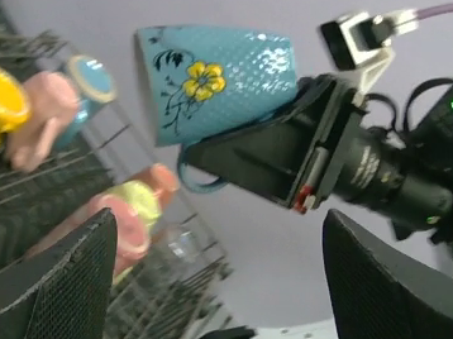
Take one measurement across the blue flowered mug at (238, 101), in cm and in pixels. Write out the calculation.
Real span ≈ 9.7 cm
Edge pixels: (154, 113), (296, 93)
Span in the image = √((296 - 154)² + (113 - 93)²) = 143 px
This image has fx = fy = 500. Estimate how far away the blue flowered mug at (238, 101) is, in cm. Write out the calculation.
Distance from the camera = focal length × real span / span in the image = 500 × 9.7 / 143 = 33.9 cm
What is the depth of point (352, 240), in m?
0.12
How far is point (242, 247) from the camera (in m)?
0.87
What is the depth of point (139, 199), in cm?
62.2
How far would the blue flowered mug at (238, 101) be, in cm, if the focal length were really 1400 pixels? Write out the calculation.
Distance from the camera = focal length × real span / span in the image = 1400 × 9.7 / 143 = 95.0 cm
